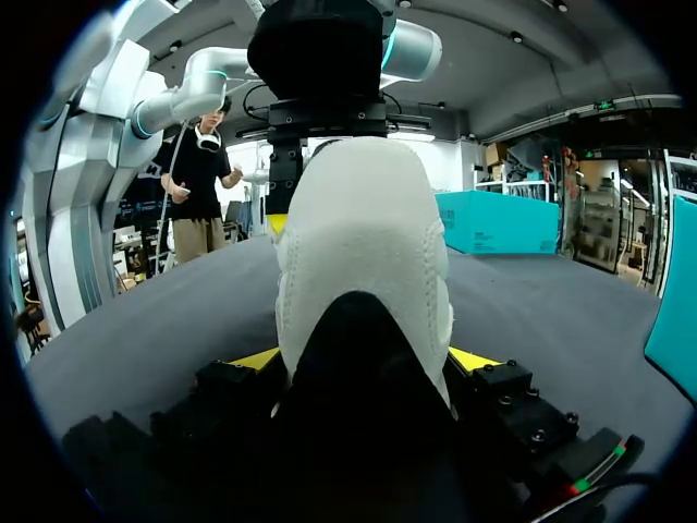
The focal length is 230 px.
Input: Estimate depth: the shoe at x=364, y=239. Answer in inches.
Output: 2.9in
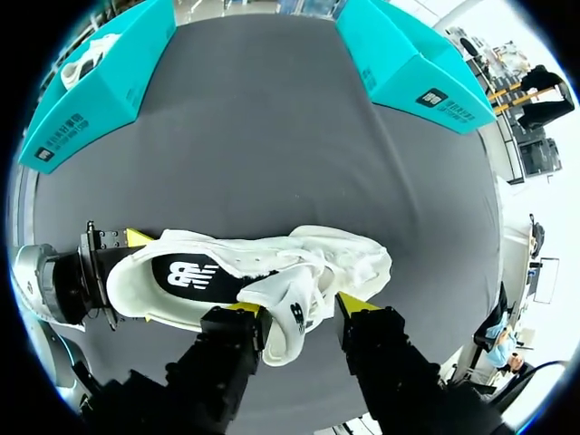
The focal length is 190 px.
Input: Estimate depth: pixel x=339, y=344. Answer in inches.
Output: 9.5in
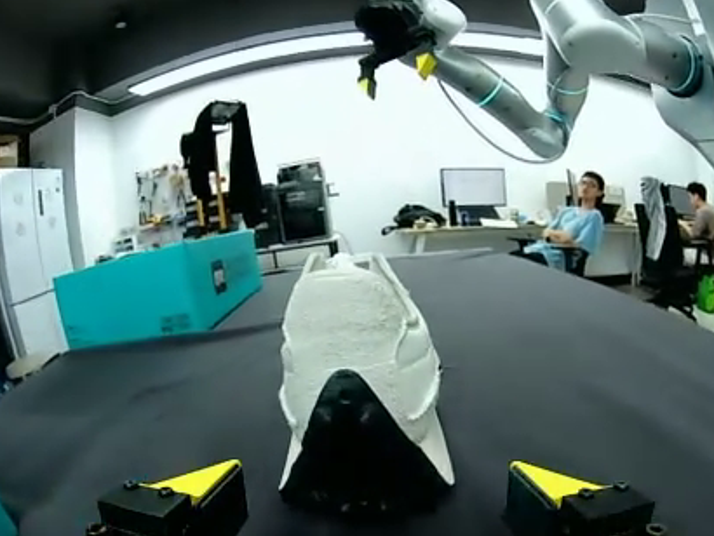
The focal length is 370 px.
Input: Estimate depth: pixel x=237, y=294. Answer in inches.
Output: 26.8in
